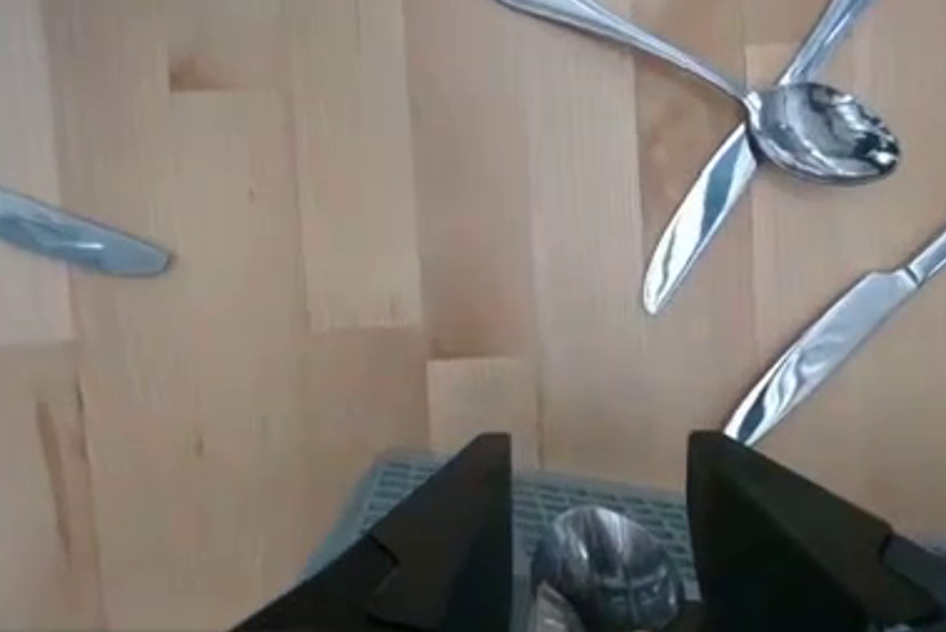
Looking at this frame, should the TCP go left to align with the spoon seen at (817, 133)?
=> No
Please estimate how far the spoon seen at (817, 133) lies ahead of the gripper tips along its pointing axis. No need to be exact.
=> About 0.23 m
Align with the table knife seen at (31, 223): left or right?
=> Left
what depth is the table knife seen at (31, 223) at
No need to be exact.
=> About 0.32 m
